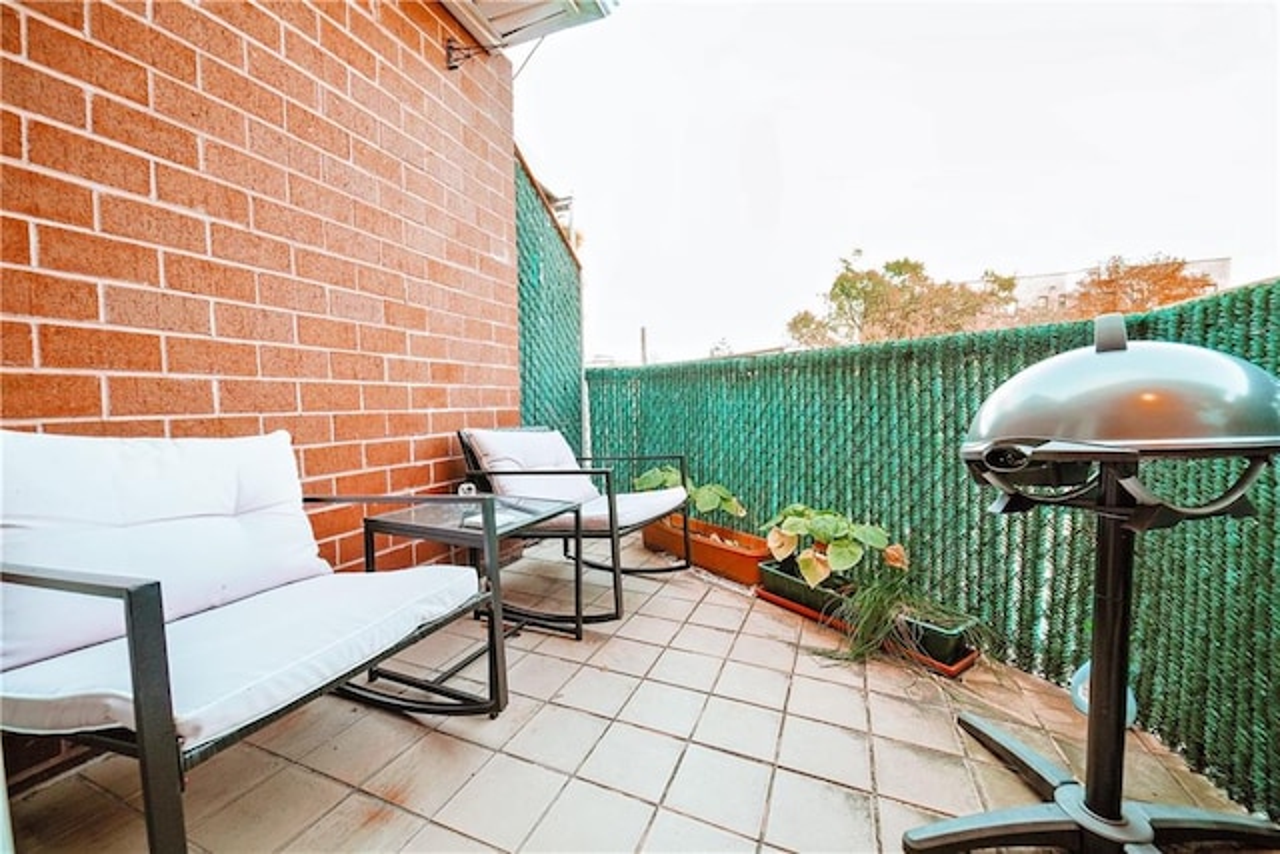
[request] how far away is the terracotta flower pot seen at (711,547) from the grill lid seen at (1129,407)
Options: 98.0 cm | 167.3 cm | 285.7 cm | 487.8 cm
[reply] 167.3 cm
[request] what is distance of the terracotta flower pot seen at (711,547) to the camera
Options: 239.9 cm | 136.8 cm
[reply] 239.9 cm
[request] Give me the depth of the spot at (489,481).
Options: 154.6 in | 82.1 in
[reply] 82.1 in
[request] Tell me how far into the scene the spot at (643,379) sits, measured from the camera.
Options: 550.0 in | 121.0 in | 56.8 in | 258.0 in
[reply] 121.0 in
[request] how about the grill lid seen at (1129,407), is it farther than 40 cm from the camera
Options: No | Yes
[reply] Yes
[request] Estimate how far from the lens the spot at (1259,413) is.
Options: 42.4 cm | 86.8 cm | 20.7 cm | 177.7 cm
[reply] 86.8 cm
